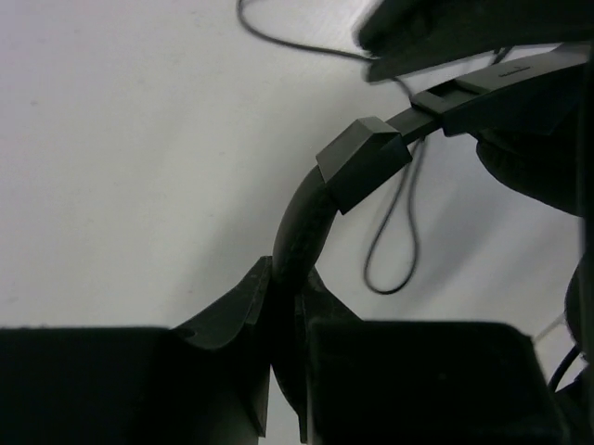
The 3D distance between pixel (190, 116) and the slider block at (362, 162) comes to 10.2 inches.
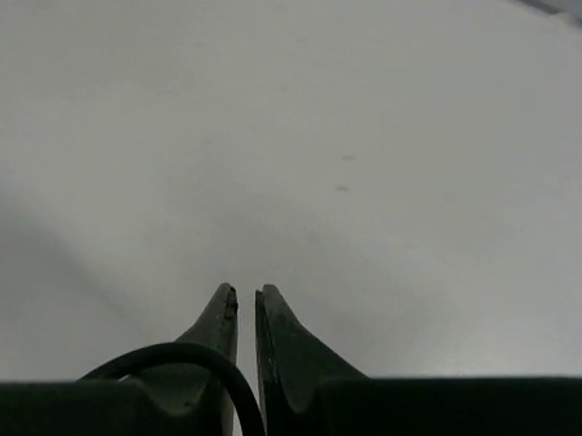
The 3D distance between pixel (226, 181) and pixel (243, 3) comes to 7.0 inches.
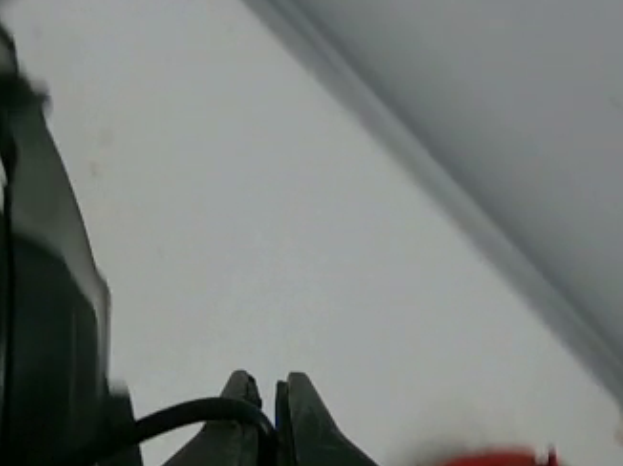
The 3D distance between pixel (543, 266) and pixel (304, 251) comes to 10.8 inches.
